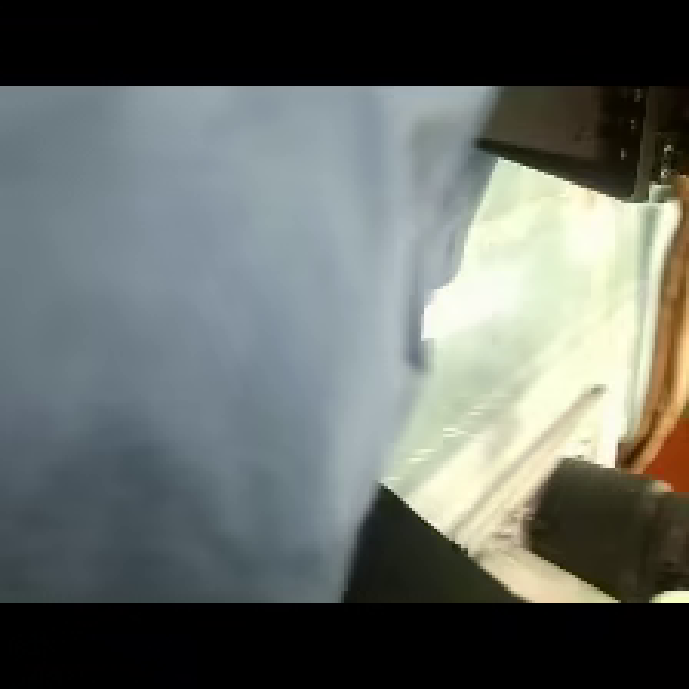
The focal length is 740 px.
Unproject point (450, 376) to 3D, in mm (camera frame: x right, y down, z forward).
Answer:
(74, 12, 424)

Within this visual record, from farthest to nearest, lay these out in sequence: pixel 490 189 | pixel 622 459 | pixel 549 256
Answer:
pixel 622 459, pixel 549 256, pixel 490 189

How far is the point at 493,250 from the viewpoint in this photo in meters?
0.44

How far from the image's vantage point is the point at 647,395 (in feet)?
2.75

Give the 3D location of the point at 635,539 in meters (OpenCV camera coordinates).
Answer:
(0.203, 0.119, 0.477)

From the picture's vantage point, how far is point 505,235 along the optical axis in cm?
45.6

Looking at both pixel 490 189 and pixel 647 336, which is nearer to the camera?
pixel 490 189

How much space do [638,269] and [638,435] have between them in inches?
7.81

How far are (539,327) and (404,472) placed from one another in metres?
0.20

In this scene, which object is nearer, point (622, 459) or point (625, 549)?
point (625, 549)

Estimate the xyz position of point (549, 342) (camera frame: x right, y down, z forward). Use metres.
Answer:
(0.173, -0.010, 0.561)

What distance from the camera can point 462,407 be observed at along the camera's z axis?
0.45 meters

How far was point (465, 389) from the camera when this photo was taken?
446 mm

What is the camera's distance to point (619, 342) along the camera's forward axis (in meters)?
0.73

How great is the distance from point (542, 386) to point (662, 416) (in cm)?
33.2

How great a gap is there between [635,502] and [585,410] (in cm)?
16.5

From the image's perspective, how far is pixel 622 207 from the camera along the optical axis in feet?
2.18

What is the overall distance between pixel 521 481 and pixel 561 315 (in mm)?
139

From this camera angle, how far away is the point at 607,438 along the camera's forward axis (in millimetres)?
737

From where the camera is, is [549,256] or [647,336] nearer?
[549,256]

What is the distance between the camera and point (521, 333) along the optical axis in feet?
1.67

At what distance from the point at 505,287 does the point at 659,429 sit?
44.5cm

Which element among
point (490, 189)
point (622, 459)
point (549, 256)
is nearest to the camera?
point (490, 189)
